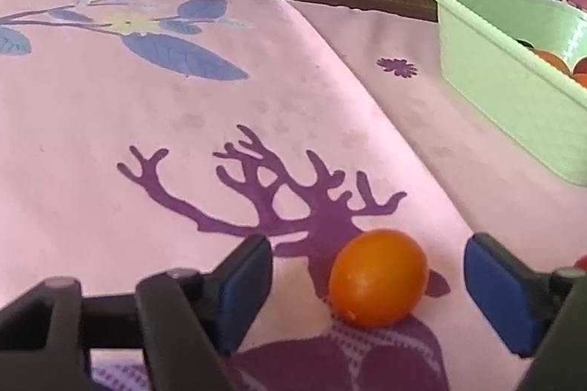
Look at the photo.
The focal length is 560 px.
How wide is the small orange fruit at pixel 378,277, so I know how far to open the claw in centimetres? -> About 2.9 cm.
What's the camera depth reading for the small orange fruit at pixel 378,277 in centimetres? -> I'd say 15.5 cm.
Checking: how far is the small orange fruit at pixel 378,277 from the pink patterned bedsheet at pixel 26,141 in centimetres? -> Looks like 13.9 cm.
